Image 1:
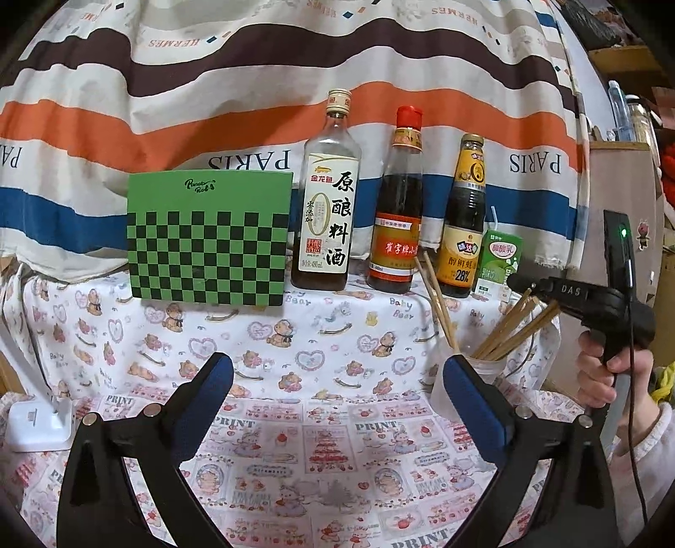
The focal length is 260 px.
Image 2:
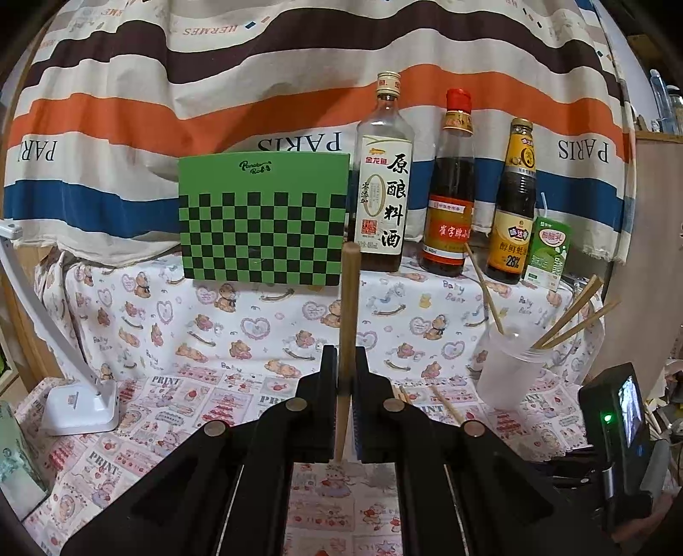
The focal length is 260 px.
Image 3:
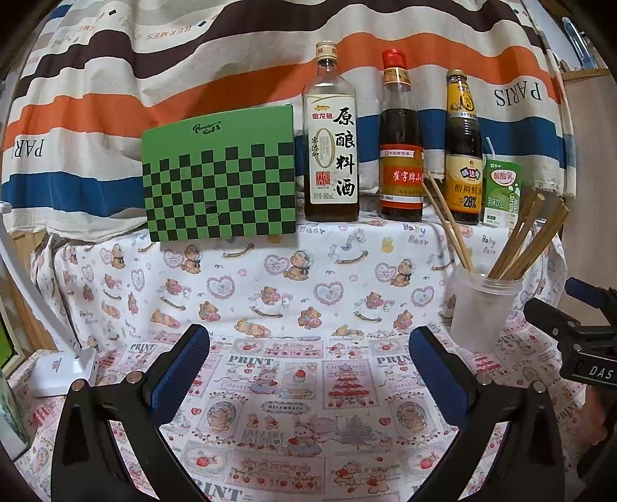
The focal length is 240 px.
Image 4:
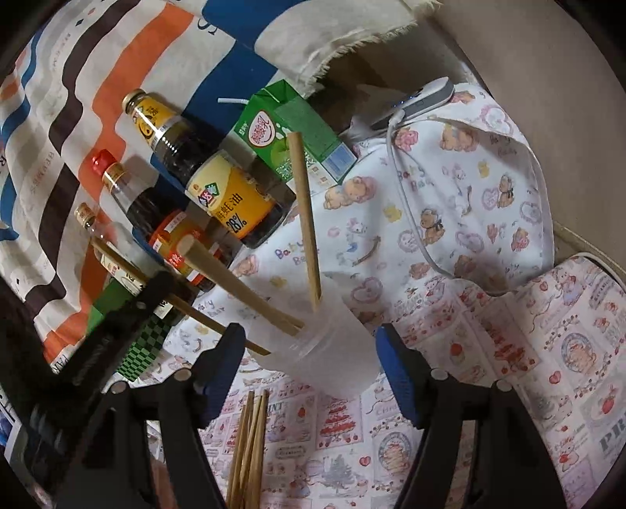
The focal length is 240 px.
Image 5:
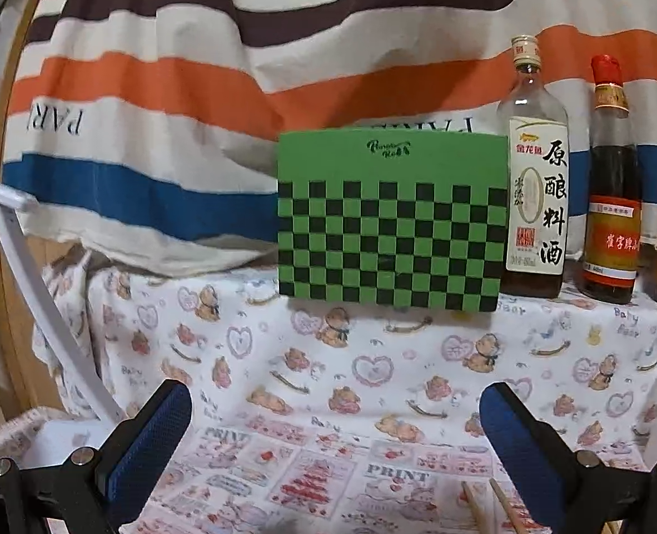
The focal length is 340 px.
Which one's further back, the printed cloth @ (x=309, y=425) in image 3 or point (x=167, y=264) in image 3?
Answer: point (x=167, y=264) in image 3
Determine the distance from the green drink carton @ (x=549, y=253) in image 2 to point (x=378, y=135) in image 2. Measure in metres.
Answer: roughly 0.308m
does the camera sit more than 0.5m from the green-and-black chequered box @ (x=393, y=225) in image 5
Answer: no
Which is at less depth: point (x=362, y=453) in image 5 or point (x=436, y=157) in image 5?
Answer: point (x=436, y=157) in image 5
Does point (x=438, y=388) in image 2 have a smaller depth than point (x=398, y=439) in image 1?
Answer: no
